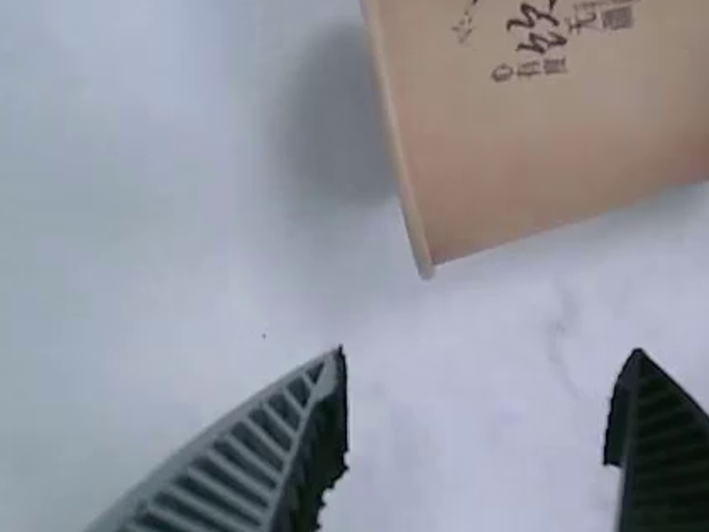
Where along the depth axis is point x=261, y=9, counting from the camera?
0.200 m
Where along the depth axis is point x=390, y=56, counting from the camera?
0.131 m
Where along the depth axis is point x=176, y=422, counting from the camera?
0.233 m
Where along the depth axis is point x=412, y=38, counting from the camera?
0.131 m
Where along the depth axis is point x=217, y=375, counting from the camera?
0.227 m
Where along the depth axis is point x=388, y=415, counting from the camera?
0.220 m
